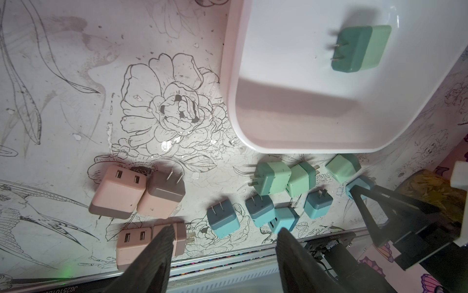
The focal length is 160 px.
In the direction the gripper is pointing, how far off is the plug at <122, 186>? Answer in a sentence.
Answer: Counting only the direction the gripper points, the plug at <122, 186> is ahead of the jaw tips by 0.067m.
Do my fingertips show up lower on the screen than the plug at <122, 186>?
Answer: Yes.
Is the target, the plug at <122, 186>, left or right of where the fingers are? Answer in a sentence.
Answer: Aligning the TCP with the plug at <122, 186> requires a shift to the left.
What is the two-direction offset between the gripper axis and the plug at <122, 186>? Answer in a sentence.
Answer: The alignment correction needed for the plug at <122, 186> in the tool frame is 0.104m left and 0.022m down.
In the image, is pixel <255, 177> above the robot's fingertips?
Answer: Yes.
